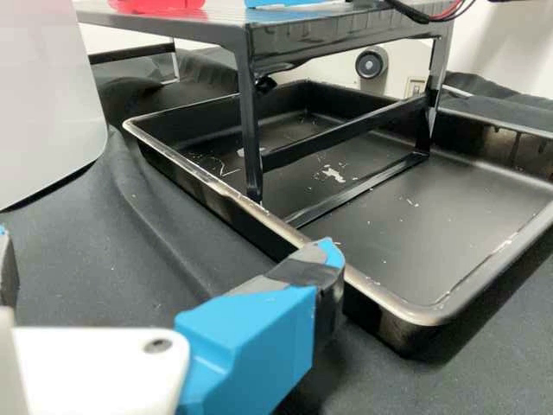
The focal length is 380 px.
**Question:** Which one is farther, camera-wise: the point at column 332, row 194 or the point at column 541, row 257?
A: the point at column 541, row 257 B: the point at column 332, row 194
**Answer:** B

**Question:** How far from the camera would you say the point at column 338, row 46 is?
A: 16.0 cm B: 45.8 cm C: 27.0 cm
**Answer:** C

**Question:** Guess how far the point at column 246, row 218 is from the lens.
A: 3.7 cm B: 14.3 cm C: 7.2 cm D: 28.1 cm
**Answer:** D

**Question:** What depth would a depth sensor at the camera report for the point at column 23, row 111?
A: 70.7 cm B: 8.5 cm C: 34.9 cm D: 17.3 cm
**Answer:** C

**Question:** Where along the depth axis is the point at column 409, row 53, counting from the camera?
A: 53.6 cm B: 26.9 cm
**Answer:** A

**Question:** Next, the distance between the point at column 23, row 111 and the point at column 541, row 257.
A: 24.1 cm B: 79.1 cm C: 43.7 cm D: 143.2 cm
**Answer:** C

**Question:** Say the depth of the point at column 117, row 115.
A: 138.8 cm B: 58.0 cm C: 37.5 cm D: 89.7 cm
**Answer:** B

